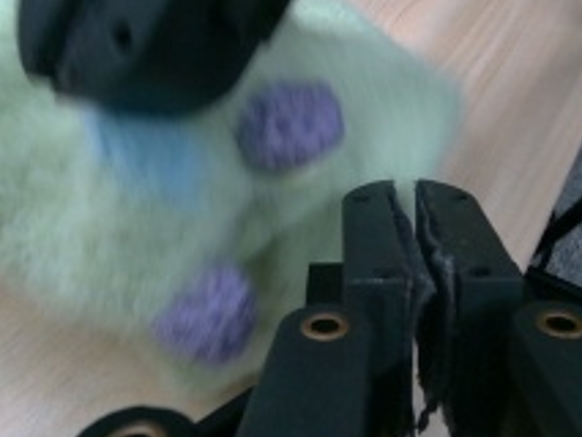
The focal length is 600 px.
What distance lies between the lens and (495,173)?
174 mm

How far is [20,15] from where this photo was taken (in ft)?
0.250

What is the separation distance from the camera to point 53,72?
0.078 m

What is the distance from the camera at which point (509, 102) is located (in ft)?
0.624

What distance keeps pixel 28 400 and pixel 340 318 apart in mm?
86

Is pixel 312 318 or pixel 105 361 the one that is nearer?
pixel 312 318

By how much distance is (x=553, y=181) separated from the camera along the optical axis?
17.6cm

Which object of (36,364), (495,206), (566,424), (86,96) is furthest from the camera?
(495,206)

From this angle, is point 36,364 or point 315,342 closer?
point 315,342

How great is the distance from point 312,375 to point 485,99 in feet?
0.501

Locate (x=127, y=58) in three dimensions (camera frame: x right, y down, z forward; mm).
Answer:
(-18, -18, 67)

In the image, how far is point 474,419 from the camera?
7.5 centimetres

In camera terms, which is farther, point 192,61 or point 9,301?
point 9,301

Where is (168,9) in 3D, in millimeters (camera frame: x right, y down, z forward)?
(-13, -23, 66)

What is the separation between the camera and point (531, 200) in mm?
171

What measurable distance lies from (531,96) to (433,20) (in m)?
0.044

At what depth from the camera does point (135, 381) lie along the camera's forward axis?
5.18 inches

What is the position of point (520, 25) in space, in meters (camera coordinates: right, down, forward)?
(0.086, -0.072, 0.211)

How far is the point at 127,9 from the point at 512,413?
65 millimetres

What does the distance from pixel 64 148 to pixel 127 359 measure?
6.5 centimetres

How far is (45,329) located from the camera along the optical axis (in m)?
0.134

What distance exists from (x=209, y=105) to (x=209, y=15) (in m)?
0.014

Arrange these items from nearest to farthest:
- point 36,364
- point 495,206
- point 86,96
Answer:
point 86,96 → point 36,364 → point 495,206
